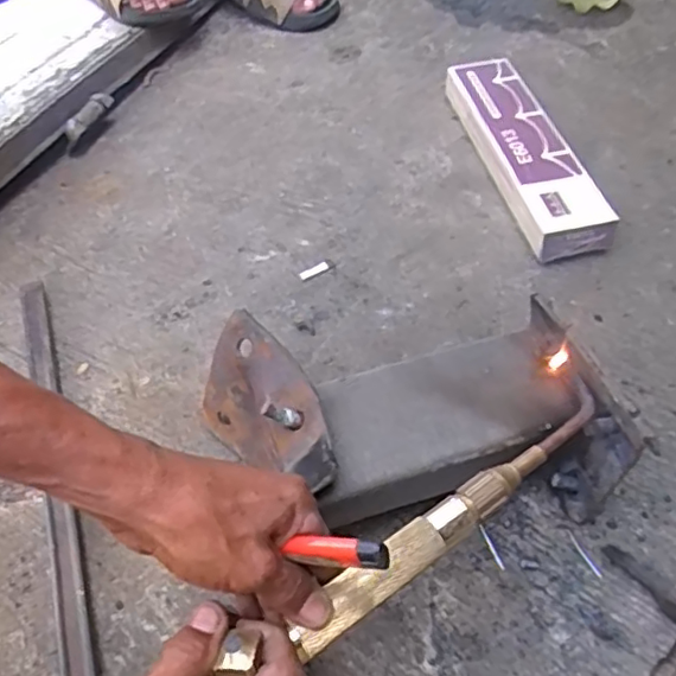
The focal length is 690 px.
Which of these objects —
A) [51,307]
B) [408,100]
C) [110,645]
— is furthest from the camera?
[408,100]

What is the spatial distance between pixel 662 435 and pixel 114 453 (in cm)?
48.1

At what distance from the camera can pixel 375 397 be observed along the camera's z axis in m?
0.535

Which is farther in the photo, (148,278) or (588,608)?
(148,278)

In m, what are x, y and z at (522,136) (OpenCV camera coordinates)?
(0.205, -0.223, 0.767)

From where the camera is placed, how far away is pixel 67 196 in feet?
2.880

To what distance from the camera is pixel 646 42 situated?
93.4cm

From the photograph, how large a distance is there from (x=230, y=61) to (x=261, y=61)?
0.187 feet

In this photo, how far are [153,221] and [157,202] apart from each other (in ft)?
0.120

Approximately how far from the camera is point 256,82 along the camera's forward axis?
0.997 m

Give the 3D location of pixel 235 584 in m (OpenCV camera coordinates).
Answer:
(-0.051, 0.122, 0.341)

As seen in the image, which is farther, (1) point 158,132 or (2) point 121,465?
(1) point 158,132

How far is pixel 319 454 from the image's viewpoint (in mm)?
473

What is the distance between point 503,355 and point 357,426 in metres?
0.139

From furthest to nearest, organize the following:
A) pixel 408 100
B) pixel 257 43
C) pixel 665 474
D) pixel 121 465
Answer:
pixel 257 43, pixel 408 100, pixel 665 474, pixel 121 465

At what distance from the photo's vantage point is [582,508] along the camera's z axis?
554 millimetres

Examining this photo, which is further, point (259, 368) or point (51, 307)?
point (51, 307)

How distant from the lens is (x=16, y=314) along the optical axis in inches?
29.55

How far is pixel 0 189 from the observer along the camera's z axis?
2.820 ft

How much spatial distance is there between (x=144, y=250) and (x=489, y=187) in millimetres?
400

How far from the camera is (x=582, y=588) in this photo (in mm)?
528

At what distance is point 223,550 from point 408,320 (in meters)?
0.389

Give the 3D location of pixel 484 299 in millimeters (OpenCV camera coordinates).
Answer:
(145, -38, 684)
